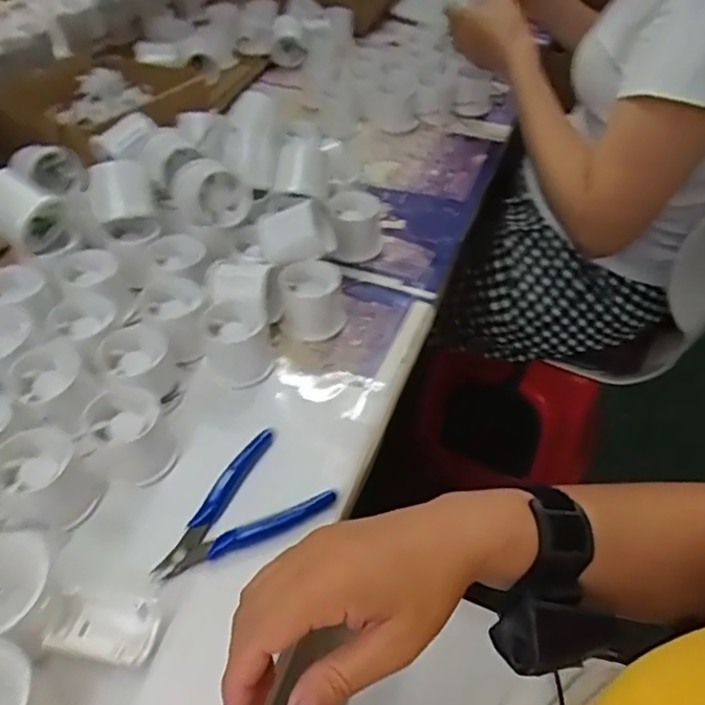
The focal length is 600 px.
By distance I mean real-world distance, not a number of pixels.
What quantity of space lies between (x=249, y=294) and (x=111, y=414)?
14.6cm

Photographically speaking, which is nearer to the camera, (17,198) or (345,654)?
(345,654)

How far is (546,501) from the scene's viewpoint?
12.69 inches

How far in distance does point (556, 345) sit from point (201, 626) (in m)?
0.634

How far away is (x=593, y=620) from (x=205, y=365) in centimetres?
34.3

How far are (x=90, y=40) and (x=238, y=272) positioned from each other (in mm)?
691

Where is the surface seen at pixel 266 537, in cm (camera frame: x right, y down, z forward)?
(-5.7, 12.3, 39.9)

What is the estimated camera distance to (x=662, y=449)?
5.148 feet

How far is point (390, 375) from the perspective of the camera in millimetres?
504

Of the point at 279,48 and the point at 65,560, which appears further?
the point at 279,48

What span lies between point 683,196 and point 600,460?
1.094m

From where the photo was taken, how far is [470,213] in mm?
709

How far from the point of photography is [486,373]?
3.264 ft

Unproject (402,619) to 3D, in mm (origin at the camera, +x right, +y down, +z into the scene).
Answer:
(23, 120, 267)

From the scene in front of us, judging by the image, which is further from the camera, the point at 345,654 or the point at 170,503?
the point at 170,503

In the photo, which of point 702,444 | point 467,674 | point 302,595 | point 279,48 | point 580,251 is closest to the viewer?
point 302,595

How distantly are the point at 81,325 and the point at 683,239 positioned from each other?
67.1 centimetres

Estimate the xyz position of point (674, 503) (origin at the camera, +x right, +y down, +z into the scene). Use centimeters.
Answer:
(19.0, 8.9, 34.9)

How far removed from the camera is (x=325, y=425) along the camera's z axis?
0.484 metres

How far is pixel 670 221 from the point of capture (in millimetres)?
712

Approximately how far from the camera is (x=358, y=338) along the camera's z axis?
0.532 meters

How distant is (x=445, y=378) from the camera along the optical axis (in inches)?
39.99

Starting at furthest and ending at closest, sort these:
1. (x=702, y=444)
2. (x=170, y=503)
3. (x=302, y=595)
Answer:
(x=702, y=444), (x=170, y=503), (x=302, y=595)
